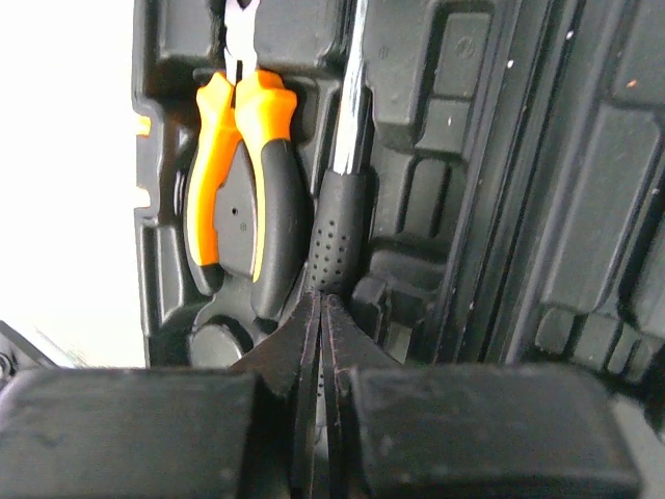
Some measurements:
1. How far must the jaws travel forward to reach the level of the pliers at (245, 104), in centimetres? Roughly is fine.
5 centimetres
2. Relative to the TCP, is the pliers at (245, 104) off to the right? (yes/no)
no
